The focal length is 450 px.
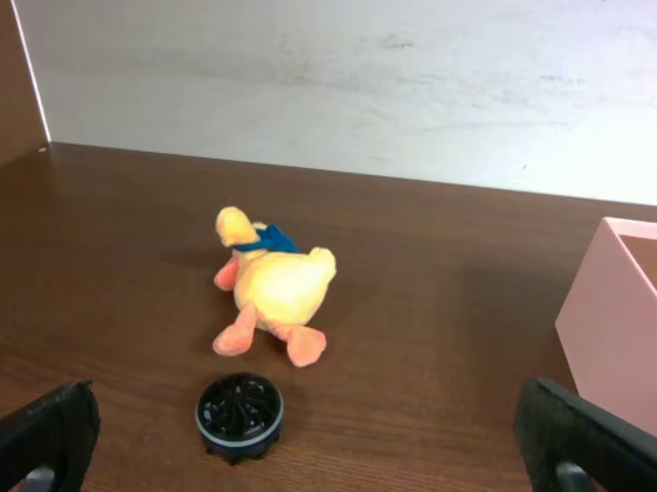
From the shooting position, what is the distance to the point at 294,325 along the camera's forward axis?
326mm

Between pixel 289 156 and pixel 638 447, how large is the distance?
59.0cm

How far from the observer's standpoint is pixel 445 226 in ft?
1.670

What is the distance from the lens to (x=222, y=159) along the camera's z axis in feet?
2.106

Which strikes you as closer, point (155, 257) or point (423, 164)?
point (155, 257)

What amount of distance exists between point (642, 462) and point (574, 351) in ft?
1.005

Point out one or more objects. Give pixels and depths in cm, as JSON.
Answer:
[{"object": "yellow plush duck", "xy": [274, 290], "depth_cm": 31.8}, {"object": "small black round toy", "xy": [240, 413], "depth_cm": 25.6}]

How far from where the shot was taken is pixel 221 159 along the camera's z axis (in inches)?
25.27

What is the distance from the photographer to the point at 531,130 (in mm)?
556

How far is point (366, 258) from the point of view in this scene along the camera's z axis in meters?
0.444

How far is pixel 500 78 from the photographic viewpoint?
20.91 inches

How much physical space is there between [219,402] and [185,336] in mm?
94

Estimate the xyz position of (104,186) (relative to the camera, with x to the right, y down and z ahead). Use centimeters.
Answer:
(-28.5, -7.6, 55.2)

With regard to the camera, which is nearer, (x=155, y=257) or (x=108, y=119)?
(x=155, y=257)

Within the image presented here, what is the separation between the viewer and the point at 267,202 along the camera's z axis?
0.533 m

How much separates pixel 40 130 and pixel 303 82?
0.418 meters

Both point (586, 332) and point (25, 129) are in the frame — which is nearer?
point (586, 332)

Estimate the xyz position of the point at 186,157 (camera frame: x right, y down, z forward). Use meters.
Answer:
(-0.207, -0.129, 0.641)
